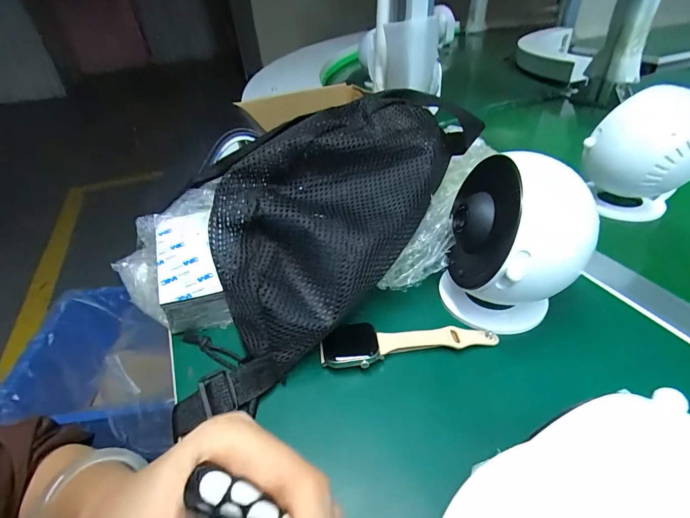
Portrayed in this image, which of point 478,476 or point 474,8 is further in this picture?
point 474,8

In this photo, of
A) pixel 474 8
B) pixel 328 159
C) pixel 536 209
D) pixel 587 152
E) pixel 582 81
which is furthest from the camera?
pixel 474 8

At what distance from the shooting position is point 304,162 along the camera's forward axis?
0.27 metres

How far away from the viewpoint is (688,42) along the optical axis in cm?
103.3

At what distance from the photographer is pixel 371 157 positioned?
0.935ft

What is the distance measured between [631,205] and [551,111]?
1.696 ft

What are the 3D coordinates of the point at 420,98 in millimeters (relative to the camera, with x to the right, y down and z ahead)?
(68, -145, 331)

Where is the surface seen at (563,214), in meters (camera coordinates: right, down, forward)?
(0.133, -0.027, 0.223)

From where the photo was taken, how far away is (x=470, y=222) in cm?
26.0

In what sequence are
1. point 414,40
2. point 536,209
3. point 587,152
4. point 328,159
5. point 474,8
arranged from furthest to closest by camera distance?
point 474,8
point 414,40
point 587,152
point 328,159
point 536,209

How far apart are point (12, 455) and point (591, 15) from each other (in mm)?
1856

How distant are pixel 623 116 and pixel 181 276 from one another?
0.44 m

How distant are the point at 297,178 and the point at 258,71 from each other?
34.78 inches

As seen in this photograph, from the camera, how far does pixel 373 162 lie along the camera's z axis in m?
0.29

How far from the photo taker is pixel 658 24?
99.7 cm

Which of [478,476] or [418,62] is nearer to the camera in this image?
[478,476]

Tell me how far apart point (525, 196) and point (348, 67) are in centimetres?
126.1

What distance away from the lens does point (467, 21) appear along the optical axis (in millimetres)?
1678

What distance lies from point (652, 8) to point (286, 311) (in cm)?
80.7

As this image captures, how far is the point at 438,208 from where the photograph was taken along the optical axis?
315 mm

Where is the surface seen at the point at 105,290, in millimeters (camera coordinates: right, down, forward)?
(-692, 90, 1057)

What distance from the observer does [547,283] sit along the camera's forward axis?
23.9 centimetres

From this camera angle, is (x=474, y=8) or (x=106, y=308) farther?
(x=474, y=8)
